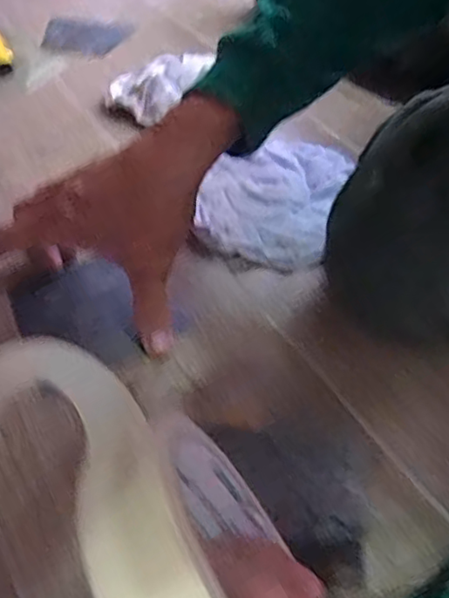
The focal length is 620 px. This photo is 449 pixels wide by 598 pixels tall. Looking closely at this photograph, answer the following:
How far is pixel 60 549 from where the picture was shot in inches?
11.38

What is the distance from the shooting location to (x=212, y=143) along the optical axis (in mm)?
354

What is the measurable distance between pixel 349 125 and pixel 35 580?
0.508 metres

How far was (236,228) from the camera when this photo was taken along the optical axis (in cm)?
47.5

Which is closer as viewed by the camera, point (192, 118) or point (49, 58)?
point (192, 118)

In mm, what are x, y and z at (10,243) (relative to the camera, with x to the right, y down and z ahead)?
(-127, -33, 363)

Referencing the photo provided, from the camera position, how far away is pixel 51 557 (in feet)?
0.941

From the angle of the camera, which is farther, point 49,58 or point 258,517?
point 49,58

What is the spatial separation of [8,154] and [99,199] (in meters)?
0.251

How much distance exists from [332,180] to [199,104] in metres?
0.197

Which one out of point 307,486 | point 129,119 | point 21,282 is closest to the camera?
point 307,486

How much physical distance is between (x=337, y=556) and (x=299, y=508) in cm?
2.7

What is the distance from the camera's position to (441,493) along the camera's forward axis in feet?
1.100

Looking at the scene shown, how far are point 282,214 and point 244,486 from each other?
30.4 cm

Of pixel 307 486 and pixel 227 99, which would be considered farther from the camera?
pixel 227 99

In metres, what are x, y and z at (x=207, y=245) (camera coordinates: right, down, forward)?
(-0.012, -0.039, 0.457)

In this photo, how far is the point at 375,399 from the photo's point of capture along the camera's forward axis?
0.377m

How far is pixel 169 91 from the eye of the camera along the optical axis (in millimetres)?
583

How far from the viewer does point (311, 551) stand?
11.53 inches

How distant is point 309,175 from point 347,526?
321 mm

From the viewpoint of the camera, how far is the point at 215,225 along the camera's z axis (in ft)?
1.560

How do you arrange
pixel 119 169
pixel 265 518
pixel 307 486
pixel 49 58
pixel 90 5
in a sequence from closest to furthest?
pixel 265 518, pixel 307 486, pixel 119 169, pixel 49 58, pixel 90 5

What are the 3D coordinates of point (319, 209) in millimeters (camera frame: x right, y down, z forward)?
(75, -71, 497)
